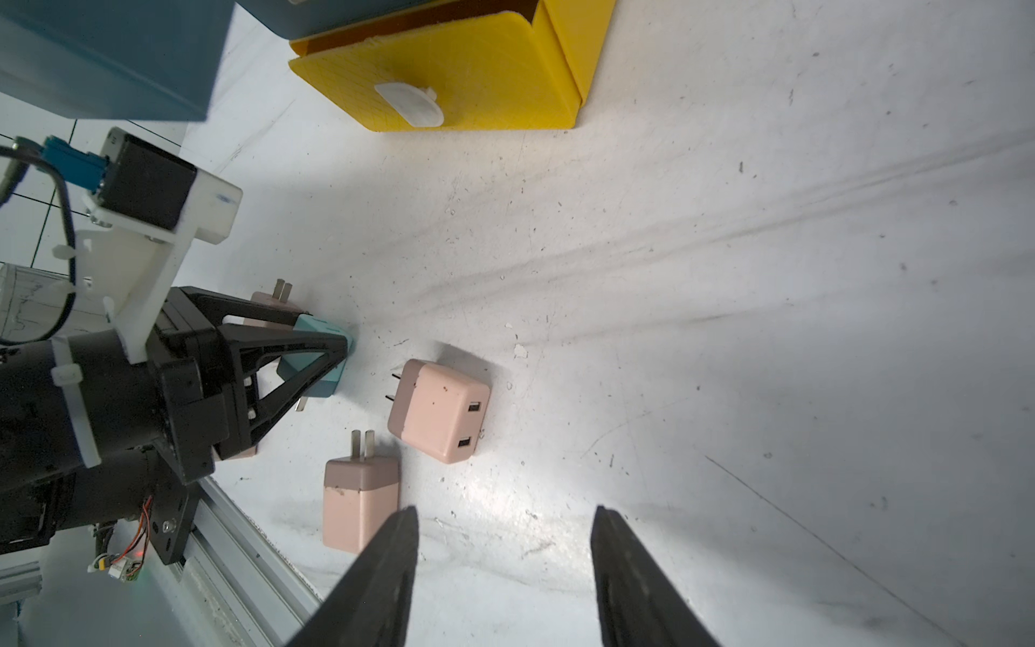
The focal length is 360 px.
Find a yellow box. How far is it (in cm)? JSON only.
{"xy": [504, 57], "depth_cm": 16.3}
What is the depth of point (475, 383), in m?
0.19
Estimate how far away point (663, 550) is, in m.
0.15
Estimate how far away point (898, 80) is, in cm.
13.7
